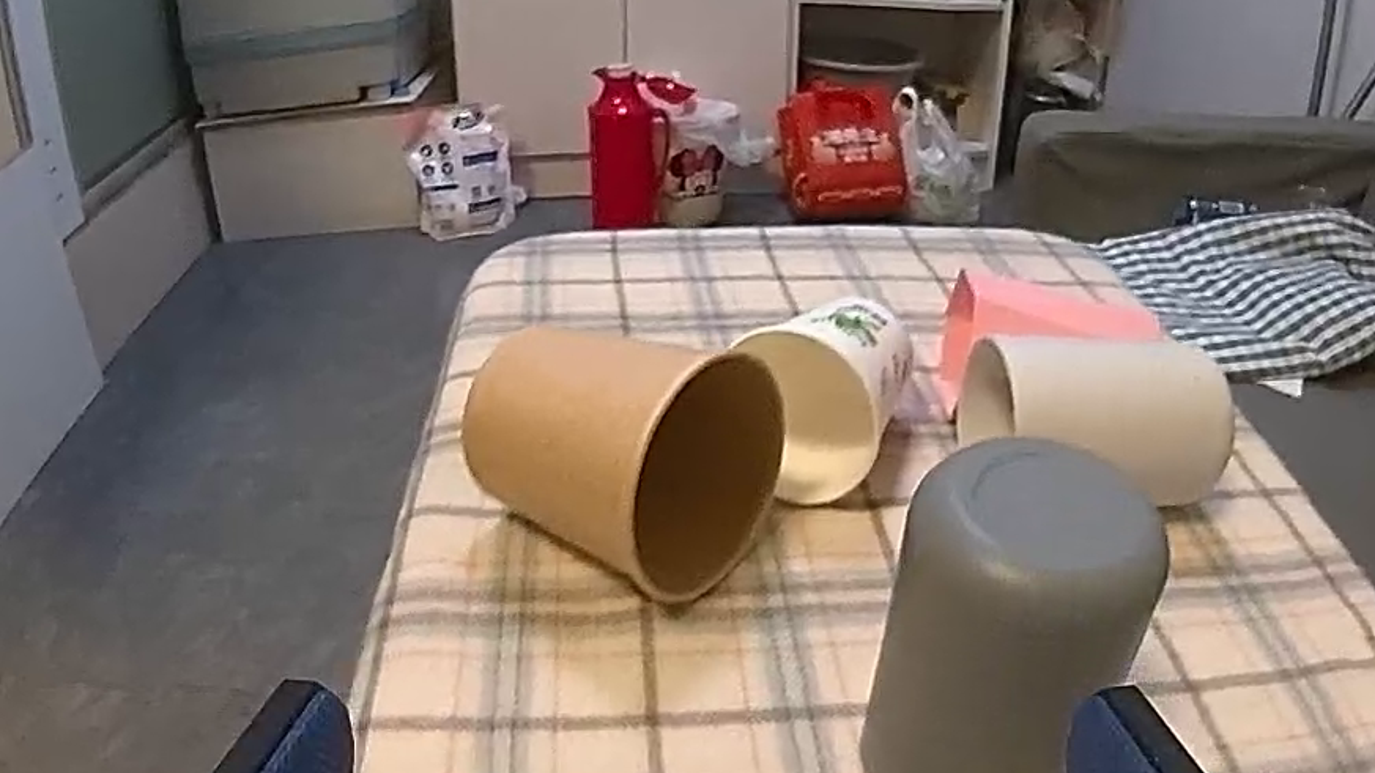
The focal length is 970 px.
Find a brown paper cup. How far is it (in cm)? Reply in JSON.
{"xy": [643, 449], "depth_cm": 29.3}
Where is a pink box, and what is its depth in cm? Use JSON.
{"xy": [993, 307], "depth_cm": 40.5}
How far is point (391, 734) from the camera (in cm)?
28.7
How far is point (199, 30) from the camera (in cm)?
169.3
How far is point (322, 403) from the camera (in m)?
1.404
